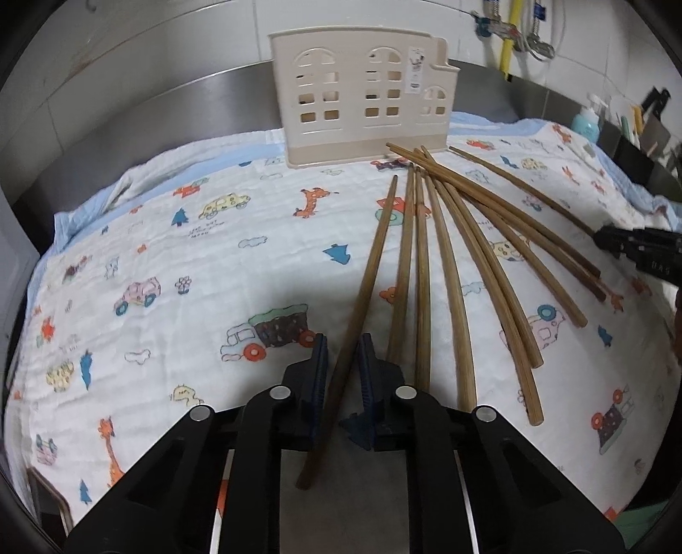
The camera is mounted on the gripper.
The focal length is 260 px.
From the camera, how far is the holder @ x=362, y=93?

Roughly 202 mm from the viewpoint.

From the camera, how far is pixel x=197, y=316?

Roughly 141 mm from the viewpoint.

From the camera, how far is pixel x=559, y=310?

Roughly 131 mm from the viewpoint.

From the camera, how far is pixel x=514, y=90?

Roughly 358 mm from the viewpoint.

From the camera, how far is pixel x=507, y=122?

Roughly 418 mm from the viewpoint.

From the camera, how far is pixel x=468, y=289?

Roughly 148 mm from the viewpoint.

